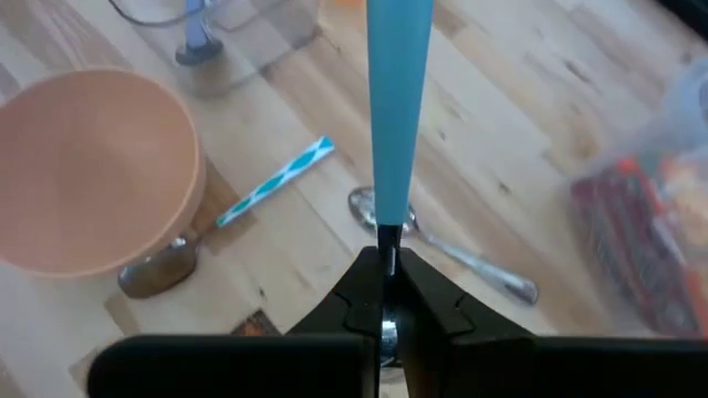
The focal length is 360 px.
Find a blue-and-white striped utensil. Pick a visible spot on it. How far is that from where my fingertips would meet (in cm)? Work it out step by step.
Where the fingertips would meet: at (390, 262), depth: about 10.9 cm
Blue-and-white striped utensil: at (321, 148), depth: about 31.8 cm
Forward = object depth - fingertip depth = 31.8 - 10.9 = 20.9 cm
Right of the fingertips: about -4.1 cm
Down from the fingertips: about -6.5 cm
Straight-line distance = sqrt(forward^2 + right^2 + down^2) = sqrt(20.9^2 + (-4.1)^2 + (-6.5)^2) = 22.3 cm
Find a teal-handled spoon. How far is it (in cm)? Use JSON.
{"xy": [148, 276], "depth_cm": 27.1}
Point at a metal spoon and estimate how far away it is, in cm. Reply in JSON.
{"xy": [510, 282], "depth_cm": 30.5}
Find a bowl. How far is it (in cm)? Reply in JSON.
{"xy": [102, 159], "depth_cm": 29.5}
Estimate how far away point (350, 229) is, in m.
0.311
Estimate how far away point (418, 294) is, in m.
0.074
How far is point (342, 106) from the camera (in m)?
0.342
